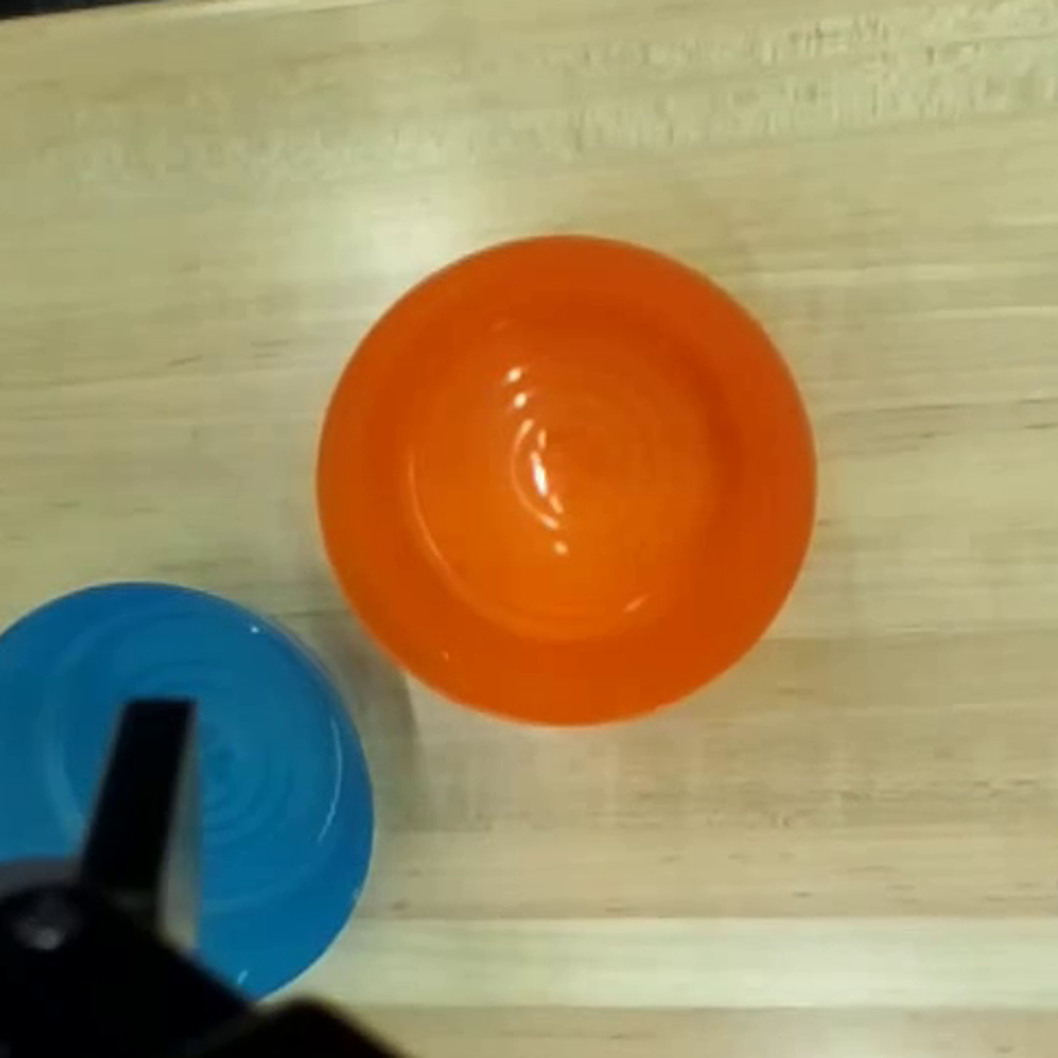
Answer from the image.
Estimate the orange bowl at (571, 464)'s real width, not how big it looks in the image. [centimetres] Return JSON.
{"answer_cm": 12.6}
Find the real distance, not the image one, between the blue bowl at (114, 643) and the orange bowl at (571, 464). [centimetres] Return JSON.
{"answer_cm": 13.8}
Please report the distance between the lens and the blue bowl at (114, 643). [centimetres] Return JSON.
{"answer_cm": 45.8}
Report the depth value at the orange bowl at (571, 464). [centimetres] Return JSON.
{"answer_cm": 43.3}
